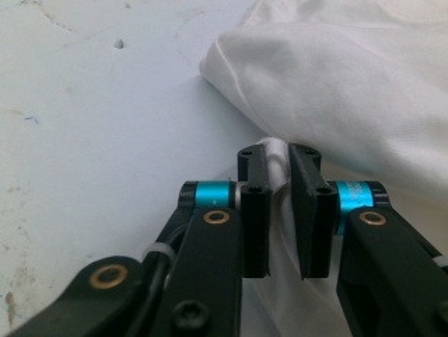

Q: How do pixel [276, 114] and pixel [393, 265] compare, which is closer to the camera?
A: The closer one is pixel [393, 265].
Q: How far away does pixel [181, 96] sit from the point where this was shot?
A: About 152 millimetres from the camera.
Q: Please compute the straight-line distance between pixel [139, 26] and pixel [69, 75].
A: Looks like 48 millimetres.
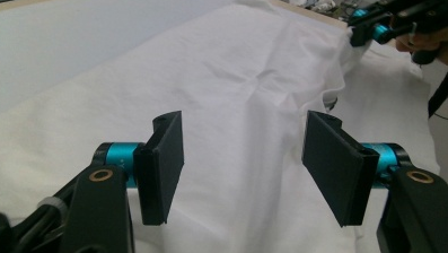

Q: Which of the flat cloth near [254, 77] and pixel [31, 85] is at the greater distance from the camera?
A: The flat cloth near [254, 77] is deeper.
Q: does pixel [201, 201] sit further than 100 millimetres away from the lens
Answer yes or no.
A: Yes.
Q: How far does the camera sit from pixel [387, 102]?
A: The camera is 294 millimetres from pixel [387, 102].
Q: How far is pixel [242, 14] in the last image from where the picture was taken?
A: Roughly 420 millimetres from the viewpoint.
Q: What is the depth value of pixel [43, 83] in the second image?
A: 227 millimetres.
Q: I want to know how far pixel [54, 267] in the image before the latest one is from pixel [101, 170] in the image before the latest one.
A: It comes to 41 millimetres.
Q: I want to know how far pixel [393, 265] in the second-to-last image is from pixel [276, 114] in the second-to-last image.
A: ~68 millimetres
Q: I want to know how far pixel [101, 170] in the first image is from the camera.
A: Its depth is about 134 millimetres.
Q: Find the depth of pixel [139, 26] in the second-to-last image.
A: The depth is 177 millimetres.
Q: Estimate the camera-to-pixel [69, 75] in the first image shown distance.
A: I'd say 160 millimetres.
